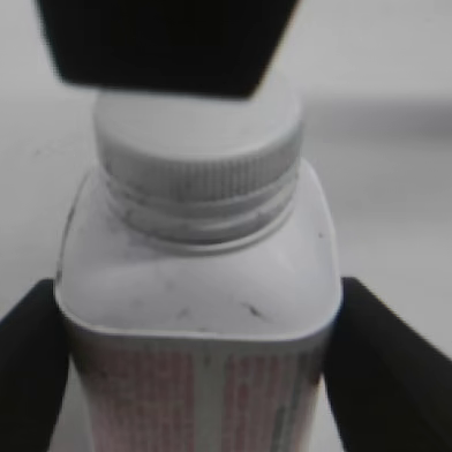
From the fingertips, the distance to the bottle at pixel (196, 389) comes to 2.0 cm.
